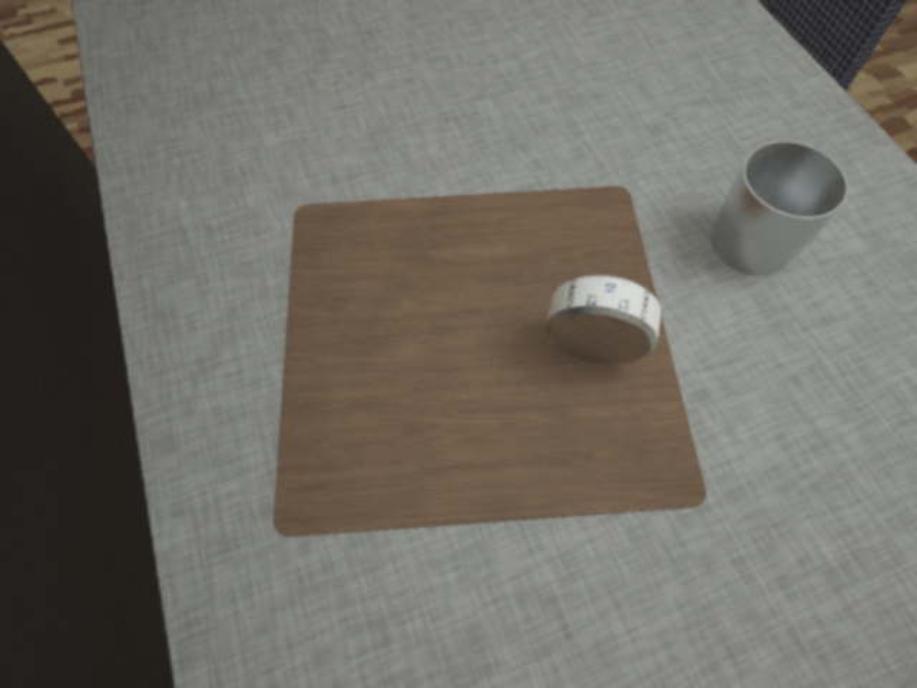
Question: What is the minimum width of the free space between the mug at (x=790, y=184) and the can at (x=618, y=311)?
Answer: 114 mm

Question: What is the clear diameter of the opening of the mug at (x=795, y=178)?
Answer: 78 mm

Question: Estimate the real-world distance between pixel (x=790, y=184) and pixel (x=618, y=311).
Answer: 240 mm

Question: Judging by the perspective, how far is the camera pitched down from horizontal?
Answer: 63°

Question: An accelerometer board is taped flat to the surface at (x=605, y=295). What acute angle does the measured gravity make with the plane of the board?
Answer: 82°

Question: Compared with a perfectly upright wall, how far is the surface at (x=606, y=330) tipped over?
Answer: 0°

